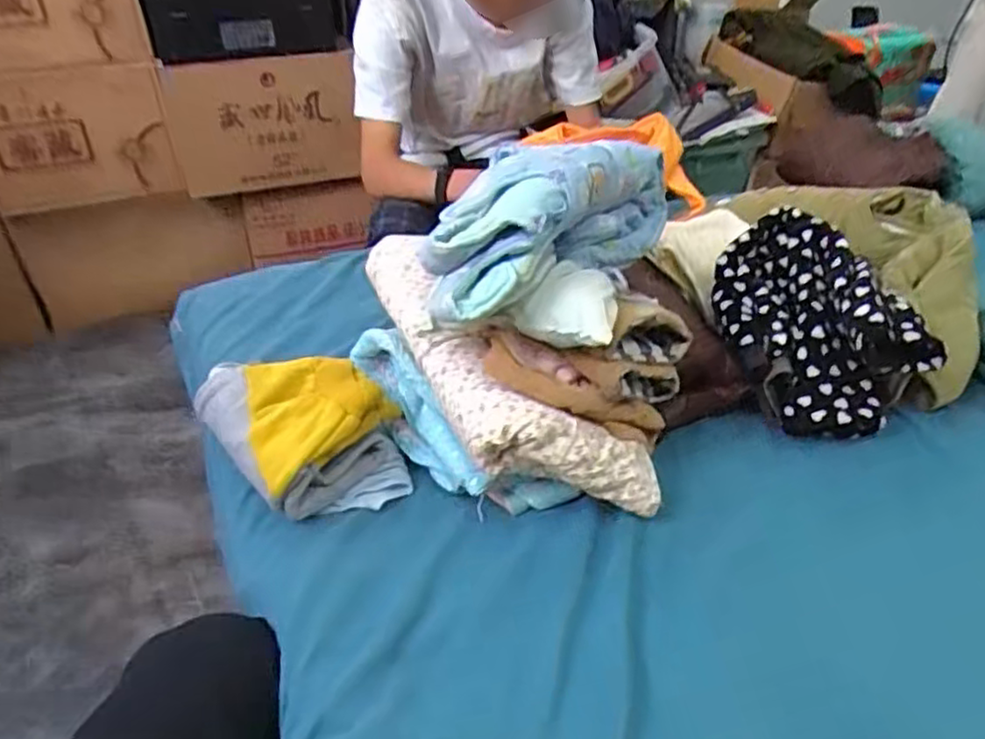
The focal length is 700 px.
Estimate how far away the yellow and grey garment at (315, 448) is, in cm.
68.6
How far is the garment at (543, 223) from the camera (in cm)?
64.4
